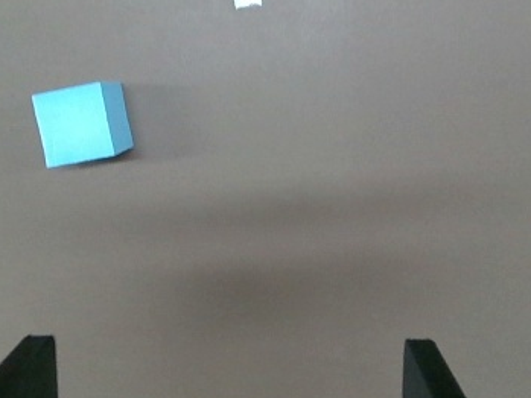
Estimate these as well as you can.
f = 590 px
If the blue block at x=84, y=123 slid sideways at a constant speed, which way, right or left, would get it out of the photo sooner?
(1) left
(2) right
1
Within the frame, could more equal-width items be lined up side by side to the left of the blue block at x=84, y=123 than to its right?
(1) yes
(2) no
2
